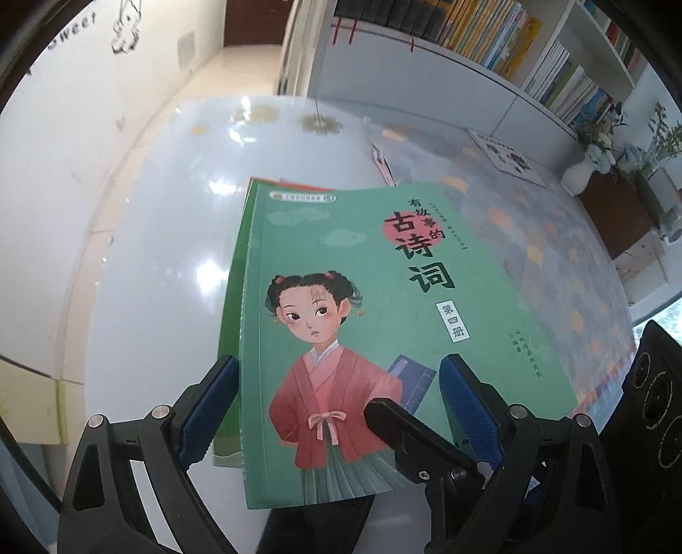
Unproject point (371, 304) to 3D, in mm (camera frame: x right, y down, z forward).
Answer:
(20, 13, 162)

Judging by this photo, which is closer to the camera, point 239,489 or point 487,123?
point 239,489

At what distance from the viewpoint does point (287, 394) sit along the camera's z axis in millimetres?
126

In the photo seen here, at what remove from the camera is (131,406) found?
0.462ft

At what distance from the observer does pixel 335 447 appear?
11.2 centimetres

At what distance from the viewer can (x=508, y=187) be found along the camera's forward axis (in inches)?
16.58

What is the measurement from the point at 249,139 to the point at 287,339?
0.31 m

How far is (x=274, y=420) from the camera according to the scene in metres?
0.12

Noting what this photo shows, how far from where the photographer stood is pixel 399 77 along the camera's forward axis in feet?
1.29

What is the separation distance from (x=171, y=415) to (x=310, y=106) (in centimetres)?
49.2

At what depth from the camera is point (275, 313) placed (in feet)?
0.50

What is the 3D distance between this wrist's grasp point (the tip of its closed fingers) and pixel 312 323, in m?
0.03

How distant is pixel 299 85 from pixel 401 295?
515 millimetres

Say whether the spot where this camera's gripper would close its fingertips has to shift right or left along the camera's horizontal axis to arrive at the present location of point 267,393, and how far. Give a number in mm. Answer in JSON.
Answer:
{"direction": "left", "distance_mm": 37}

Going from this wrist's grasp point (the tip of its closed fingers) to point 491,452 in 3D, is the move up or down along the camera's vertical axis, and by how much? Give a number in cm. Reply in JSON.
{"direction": "down", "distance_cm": 1.9}

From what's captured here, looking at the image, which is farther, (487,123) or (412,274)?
(487,123)

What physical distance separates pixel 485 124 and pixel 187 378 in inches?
29.84

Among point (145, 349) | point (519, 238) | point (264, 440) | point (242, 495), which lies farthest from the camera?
point (519, 238)

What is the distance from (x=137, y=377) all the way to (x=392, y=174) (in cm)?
36.6

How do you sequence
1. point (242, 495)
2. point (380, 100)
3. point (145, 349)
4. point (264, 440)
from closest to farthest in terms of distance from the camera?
point (264, 440), point (242, 495), point (145, 349), point (380, 100)

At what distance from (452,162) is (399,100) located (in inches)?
7.51

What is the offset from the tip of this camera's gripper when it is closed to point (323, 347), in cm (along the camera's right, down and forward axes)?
(-0.9, 0.1, 1.4)

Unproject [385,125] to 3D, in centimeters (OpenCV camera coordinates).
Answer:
(8.4, -28.5, 40.9)

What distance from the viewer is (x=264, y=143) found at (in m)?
0.32

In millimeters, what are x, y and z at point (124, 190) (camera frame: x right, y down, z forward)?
(-271, -117, 232)

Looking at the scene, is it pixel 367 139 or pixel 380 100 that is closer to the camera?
pixel 367 139

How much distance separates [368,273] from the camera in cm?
17.4
